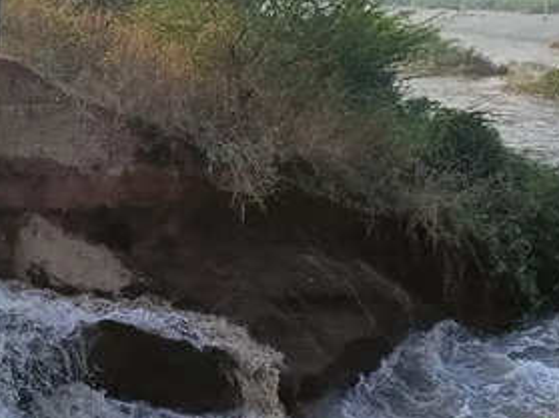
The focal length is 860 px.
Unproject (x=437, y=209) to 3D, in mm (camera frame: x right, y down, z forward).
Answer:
(2092, -16, 12034)

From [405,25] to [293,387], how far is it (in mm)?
6502

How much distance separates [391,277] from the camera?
1200 centimetres

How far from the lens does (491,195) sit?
13127 mm

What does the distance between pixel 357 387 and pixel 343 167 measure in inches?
117

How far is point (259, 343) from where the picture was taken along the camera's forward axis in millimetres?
10236

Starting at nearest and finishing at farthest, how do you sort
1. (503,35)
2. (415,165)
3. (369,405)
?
(369,405)
(415,165)
(503,35)

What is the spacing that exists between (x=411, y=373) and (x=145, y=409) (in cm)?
355

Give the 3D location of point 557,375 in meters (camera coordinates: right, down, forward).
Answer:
(3.35, 2.01, 11.27)

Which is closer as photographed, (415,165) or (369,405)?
(369,405)

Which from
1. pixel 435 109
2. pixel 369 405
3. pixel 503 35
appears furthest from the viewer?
pixel 503 35

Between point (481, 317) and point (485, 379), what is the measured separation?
1465 millimetres

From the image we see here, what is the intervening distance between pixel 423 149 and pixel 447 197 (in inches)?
38.2

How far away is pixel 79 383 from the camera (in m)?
9.38

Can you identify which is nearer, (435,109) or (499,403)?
(499,403)

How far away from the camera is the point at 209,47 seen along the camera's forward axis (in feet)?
38.7

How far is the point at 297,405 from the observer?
10.0 metres

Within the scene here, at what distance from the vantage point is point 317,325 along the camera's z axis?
10.7m

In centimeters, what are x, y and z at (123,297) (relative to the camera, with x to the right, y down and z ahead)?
(-189, 107, 1035)

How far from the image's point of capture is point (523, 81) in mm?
36228

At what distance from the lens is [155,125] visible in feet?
37.0

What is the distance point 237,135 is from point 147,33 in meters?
2.22
